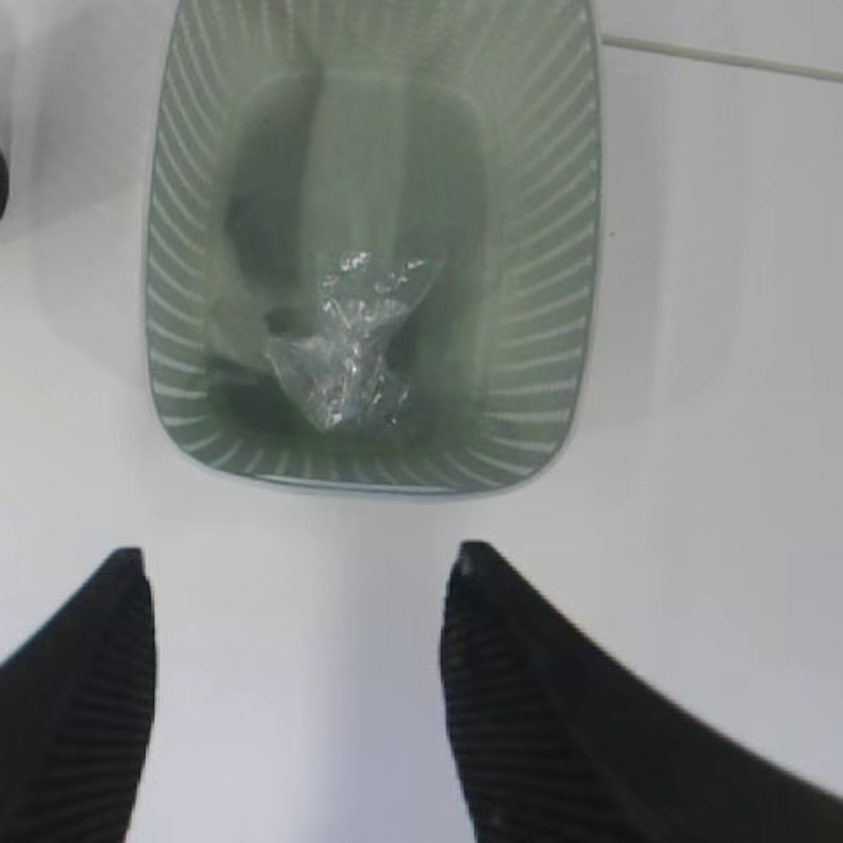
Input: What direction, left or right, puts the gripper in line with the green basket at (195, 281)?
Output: Left.
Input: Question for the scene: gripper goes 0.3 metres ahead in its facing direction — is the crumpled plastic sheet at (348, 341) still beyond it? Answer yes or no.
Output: No.
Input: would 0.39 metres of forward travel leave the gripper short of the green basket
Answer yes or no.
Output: No.
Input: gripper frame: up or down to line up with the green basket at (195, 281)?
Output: Down.
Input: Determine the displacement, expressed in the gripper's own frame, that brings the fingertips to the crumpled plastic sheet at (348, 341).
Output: Right by 0.026 metres, down by 0.052 metres, forward by 0.221 metres.
